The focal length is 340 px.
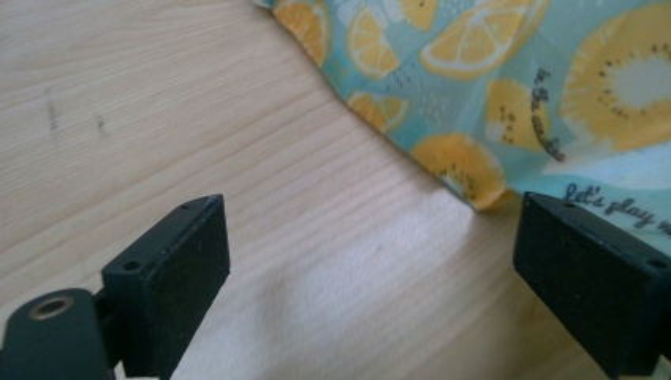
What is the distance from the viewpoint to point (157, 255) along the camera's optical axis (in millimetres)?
66

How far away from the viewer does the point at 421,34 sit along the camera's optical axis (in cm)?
14.5

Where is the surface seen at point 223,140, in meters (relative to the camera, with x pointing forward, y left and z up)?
(0.158, 0.051, 0.023)

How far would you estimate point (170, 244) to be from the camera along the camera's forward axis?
0.070 m

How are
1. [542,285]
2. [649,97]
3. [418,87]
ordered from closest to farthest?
[542,285] → [649,97] → [418,87]

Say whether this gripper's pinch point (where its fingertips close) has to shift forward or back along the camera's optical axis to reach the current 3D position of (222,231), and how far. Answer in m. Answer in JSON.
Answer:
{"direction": "back", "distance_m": 0.021}

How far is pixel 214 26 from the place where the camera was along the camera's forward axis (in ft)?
0.633

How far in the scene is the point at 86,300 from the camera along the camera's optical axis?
2.38 inches

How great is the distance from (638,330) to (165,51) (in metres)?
0.217

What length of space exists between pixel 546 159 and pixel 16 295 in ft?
0.669

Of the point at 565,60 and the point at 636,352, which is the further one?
the point at 565,60

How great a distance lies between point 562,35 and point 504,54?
1.8 cm

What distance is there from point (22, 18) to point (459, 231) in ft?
0.885

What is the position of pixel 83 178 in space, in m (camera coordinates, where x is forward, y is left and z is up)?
(0.152, 0.112, 0.005)

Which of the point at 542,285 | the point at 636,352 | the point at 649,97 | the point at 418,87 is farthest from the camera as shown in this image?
the point at 418,87

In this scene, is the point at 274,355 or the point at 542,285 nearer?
the point at 542,285

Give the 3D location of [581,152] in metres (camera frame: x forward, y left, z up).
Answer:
(0.117, -0.085, 0.013)

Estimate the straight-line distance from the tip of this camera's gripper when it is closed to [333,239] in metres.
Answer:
0.029

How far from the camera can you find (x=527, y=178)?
0.416 ft

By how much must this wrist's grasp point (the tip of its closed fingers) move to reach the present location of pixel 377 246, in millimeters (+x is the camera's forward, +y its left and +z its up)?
(21, -6, -16)

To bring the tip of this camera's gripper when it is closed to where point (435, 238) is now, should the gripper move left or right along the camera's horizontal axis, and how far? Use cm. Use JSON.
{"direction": "right", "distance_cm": 2.9}

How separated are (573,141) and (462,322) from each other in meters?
0.074

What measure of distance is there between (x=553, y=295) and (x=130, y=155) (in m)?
0.169

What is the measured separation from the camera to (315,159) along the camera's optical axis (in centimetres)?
15.2

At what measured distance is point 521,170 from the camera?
0.128 metres

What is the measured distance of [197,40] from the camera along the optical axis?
0.188m

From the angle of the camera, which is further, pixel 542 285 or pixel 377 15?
pixel 377 15
